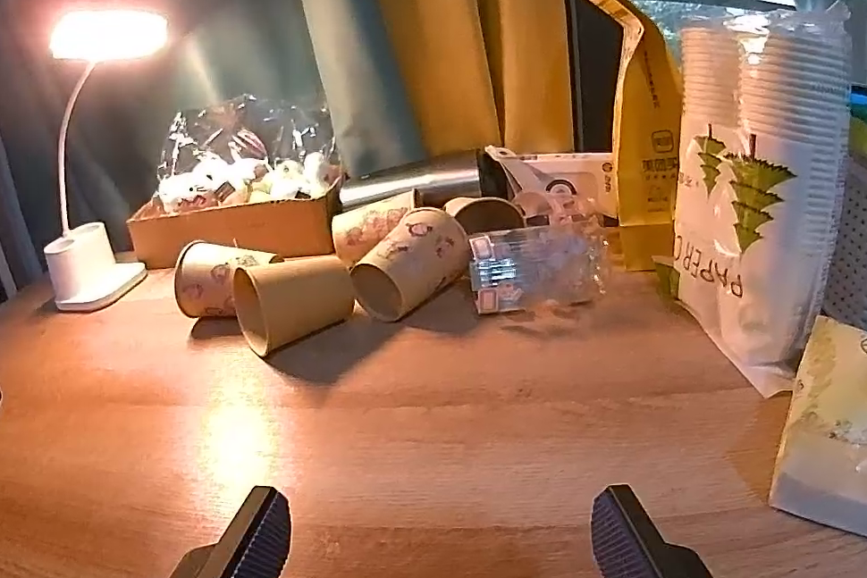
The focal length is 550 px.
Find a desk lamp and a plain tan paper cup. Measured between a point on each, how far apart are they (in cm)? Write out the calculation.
Desk lamp: pixel (88, 280), depth: about 53.9 cm
Plain tan paper cup: pixel (287, 300), depth: about 38.7 cm
Offset in the image plane: about 29.7 cm
Depth offset = 53.9 - 38.7 = 15.2 cm
Straight-line distance = sqrt(offset in the image plane^2 + depth offset^2) = sqrt(29.7^2 + 15.2^2) = 33.4 cm
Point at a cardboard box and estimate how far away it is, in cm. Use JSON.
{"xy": [292, 228], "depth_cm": 56.7}
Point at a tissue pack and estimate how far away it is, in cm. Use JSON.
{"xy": [862, 465], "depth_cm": 18.6}
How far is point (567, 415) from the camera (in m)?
0.313
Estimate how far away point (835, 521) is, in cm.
20.1
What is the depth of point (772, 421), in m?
0.278
